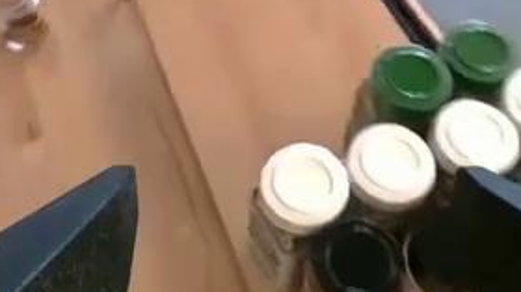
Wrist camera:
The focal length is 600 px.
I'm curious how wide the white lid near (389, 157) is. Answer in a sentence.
The white lid near (389, 157) measures 4.4 cm across.

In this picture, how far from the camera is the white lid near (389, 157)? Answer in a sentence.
The distance from the camera to the white lid near (389, 157) comes out to 31.2 cm.

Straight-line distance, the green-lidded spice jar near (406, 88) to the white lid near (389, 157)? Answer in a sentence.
From the green-lidded spice jar near (406, 88) to the white lid near (389, 157) it is 4.6 cm.

